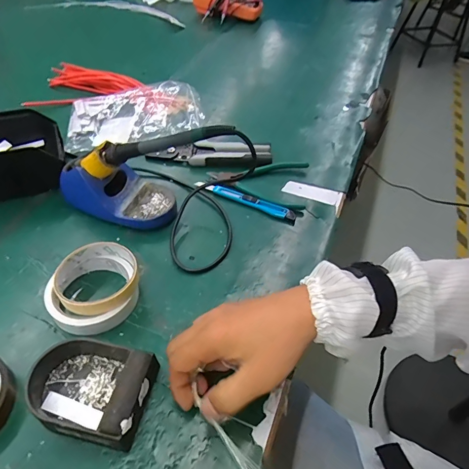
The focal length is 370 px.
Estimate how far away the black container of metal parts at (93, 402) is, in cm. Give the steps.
Edges: (30, 372), (146, 404)
True size across the line of sight ≈ 10.6 cm
Size in the image = √((146 − 30)² + (404 − 372)²) = 120 px
Distance = focal length × true size ÷ size in the image = 370 × 10.6 ÷ 120 = 32.7 cm
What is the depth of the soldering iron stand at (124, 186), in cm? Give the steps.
Edges: (74, 160), (159, 227)
True size across the line of sight ≈ 14.3 cm
Size in the image = √((159 − 74)² + (227 − 160)²) = 108 px
Distance = focal length × true size ÷ size in the image = 370 × 14.3 ÷ 108 = 49.0 cm
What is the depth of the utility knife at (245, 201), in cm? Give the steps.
Edges: (206, 187), (296, 218)
True size across the line of sight ≈ 13.4 cm
Size in the image = √((296 − 206)² + (218 − 187)²) = 95 px
Distance = focal length × true size ÷ size in the image = 370 × 13.4 ÷ 95 = 52.2 cm
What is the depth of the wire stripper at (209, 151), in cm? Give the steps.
Edges: (146, 154), (271, 153)
True size across the line of sight ≈ 20.0 cm
Size in the image = √((271 − 146)² + (154 − 153)²) = 125 px
Distance = focal length × true size ÷ size in the image = 370 × 20.0 ÷ 125 = 59.2 cm
